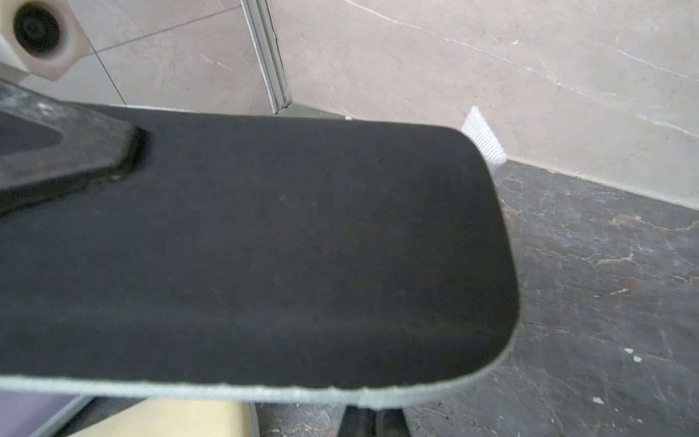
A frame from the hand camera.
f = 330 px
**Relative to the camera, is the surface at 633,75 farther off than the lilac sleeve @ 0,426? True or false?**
true

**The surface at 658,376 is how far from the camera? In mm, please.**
240 millimeters

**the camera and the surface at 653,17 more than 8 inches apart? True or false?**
true

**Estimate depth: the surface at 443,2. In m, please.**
0.422 meters

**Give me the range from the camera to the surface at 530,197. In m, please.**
0.395 meters

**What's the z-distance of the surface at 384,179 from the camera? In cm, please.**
10.5 centimeters

